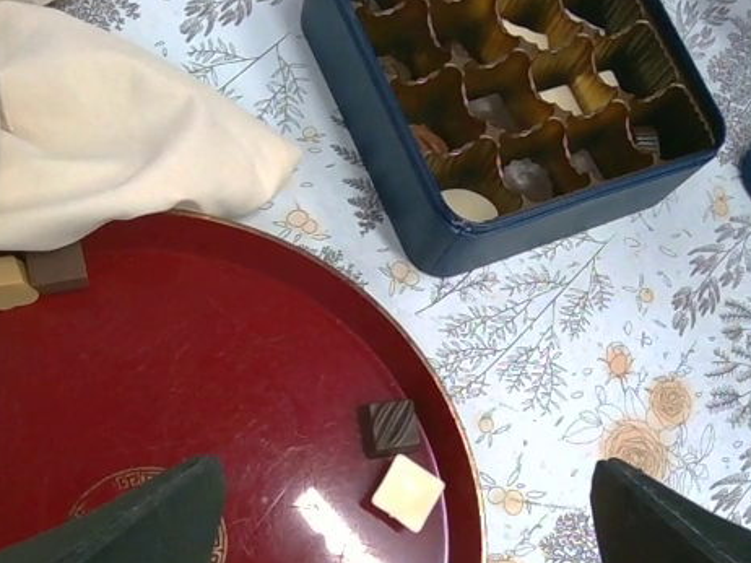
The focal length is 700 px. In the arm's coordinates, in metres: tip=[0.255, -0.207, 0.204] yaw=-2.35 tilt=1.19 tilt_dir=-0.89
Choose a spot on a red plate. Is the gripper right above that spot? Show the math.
Red plate: pixel (220, 352)
Going straight down, the gripper lands at: (306, 537)
Offset right in the image ≈ -0.045 m
Offset up in the image ≈ 0.085 m
Image right, in the arm's axes = (cos(yaw), sin(yaw)) = (cos(-2.35), sin(-2.35)) = (-0.703, -0.711)
Image up, in the arm's axes = (-sin(yaw), cos(yaw)) = (0.711, -0.703)
Move = offset right · image right + offset up · image up = -0.045 · (-0.703, -0.711) + 0.085 · (0.711, -0.703) = (0.092, -0.028) m
Goal = tip + move = (0.255, -0.207) + (0.092, -0.028) = (0.347, -0.235) m
Length of the move = √(0.092² + (-0.028)²) = 0.096 m
Lined up (within 0.02 m)? 0.096 ≥ 0.02, so no
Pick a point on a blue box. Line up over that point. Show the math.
Blue box: pixel (451, 243)
Going straight down, the gripper lands at: (306, 537)
Offset right in the image ≈ 0.059 m
Offset up in the image ≈ 0.137 m
Image right, in the arm's axes = (cos(yaw), sin(yaw)) = (cos(-2.35), sin(-2.35)) = (-0.703, -0.711)
Image up, in the arm's axes = (-sin(yaw), cos(yaw)) = (0.711, -0.703)
Move = offset right · image right + offset up · image up = 0.059 · (-0.703, -0.711) + 0.137 · (0.711, -0.703) = (0.056, -0.138) m
Goal = tip + move = (0.255, -0.207) + (0.056, -0.138) = (0.311, -0.345) m
Length of the move = √(0.056² + (-0.138)²) = 0.149 m
Lined up before the move (within 0.02 m)? 0.149 ≥ 0.02, so no
